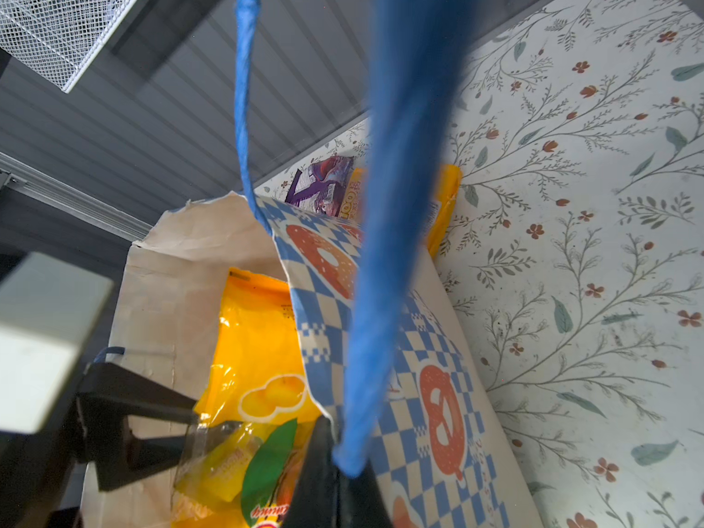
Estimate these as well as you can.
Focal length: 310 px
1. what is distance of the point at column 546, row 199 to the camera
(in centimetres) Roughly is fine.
Roughly 36 centimeters
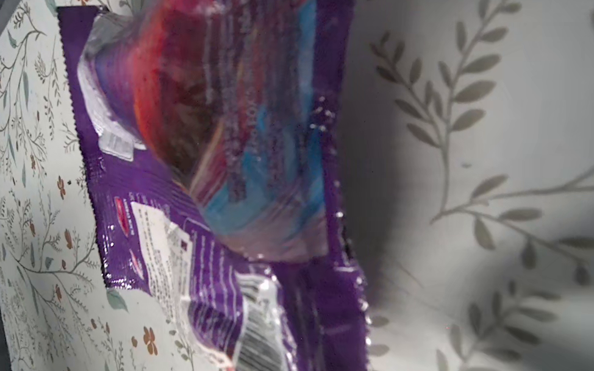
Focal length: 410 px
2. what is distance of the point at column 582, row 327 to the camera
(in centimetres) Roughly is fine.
Roughly 10 centimeters
